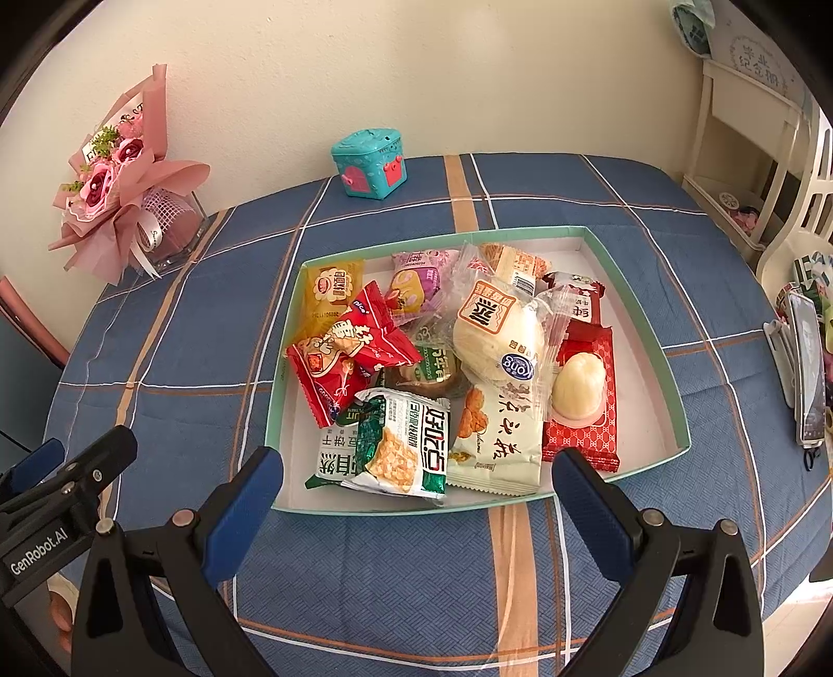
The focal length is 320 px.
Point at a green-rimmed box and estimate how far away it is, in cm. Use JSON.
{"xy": [652, 426], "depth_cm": 18.8}
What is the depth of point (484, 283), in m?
0.180
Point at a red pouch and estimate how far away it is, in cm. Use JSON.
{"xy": [333, 365], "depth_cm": 19.5}
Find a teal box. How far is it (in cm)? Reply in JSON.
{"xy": [368, 158], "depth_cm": 34.4}
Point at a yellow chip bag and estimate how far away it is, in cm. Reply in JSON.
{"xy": [333, 285], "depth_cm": 24.3}
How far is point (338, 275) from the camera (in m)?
0.253
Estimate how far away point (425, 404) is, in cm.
19.9
